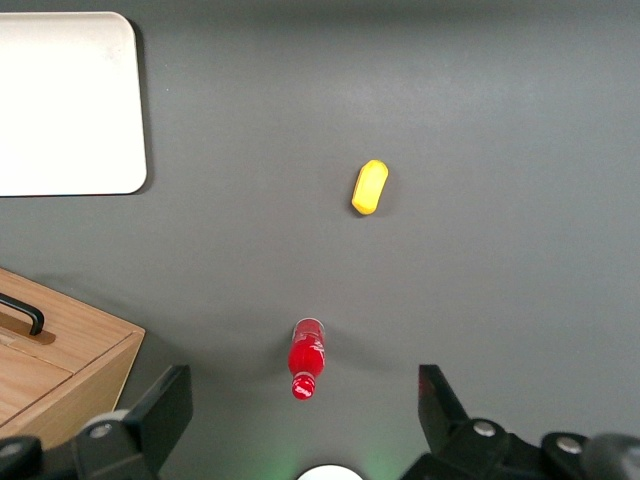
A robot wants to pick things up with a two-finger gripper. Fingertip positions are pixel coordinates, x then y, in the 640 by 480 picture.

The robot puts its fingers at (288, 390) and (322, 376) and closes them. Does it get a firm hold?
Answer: Yes

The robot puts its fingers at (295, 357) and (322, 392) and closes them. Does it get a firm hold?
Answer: Yes

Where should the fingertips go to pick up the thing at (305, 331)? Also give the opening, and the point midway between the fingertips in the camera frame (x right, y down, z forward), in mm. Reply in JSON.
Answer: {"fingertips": [[280, 367], [330, 380]], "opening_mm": 65, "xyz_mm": [-24, 168, 486]}

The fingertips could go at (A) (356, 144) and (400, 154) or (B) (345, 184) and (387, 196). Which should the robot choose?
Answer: B

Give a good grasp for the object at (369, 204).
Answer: [[349, 181], [385, 192]]

